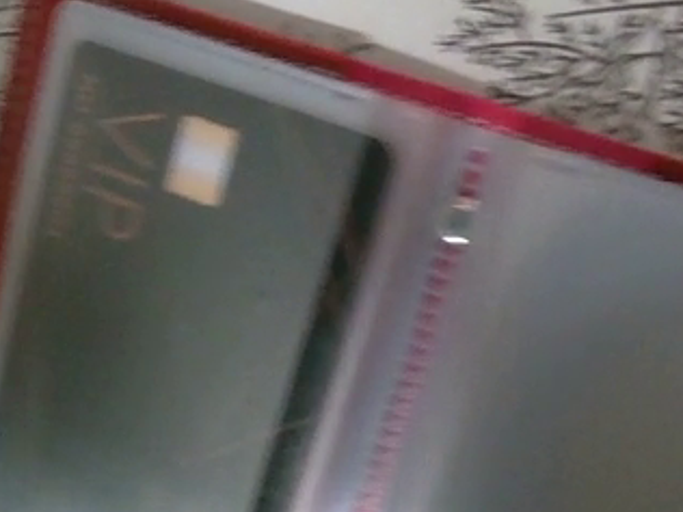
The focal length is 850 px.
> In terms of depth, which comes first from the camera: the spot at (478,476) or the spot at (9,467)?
the spot at (478,476)
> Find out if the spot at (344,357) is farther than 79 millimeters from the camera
yes
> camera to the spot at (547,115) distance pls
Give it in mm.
108 millimeters
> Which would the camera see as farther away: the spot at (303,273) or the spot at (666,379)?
the spot at (303,273)
